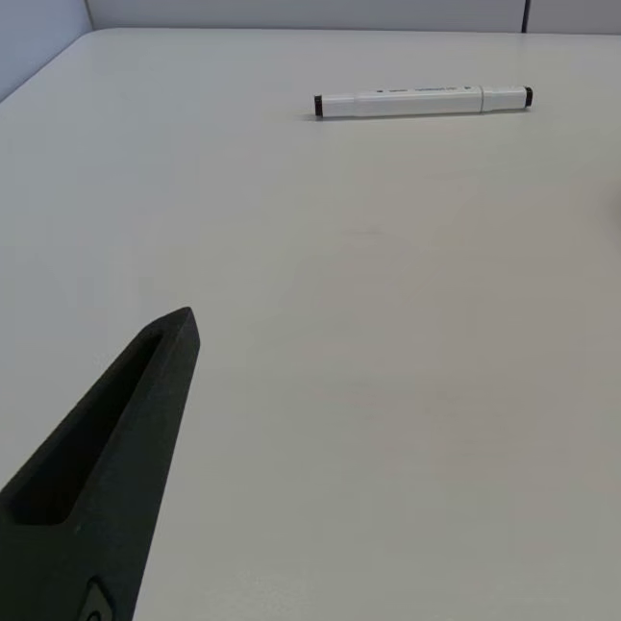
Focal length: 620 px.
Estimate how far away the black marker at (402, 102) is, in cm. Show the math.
Actual size ≈ 15.2 cm
Edge pixels: (314, 106), (532, 98)
Size in the image = sqrt((532 - 314)^2 + (106 - 98)^2) = 218 px
Distance = focal length * actual size / size in the image = 620 * 15.2 / 218 = 43.2 cm
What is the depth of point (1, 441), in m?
0.221
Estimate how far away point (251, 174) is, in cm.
36.9
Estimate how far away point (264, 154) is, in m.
0.389
